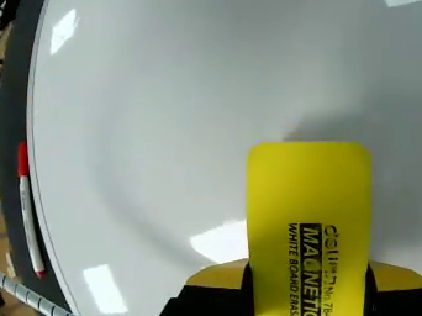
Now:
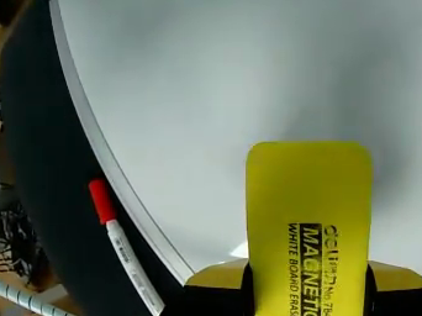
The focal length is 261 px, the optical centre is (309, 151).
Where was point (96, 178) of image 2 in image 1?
[23, 141]
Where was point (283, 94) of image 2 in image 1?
[109, 131]
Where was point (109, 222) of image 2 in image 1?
[22, 177]
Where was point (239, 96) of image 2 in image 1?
[89, 121]
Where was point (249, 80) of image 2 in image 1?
[97, 110]
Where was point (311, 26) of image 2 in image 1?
[153, 67]
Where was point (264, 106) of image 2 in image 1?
[97, 137]
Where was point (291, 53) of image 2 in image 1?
[128, 93]
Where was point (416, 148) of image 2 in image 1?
[196, 235]
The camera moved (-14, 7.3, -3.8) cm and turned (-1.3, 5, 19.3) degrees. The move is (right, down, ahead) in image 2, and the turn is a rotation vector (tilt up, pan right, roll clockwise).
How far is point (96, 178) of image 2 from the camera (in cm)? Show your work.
Match in image 1: (23, 141)
Lens distortion: too large to triangulate
Depth by eye: about 16.9 cm
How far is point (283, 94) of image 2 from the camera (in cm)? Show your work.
Match in image 1: (109, 131)
Lens distortion: too large to triangulate
Depth by eye: about 17.7 cm
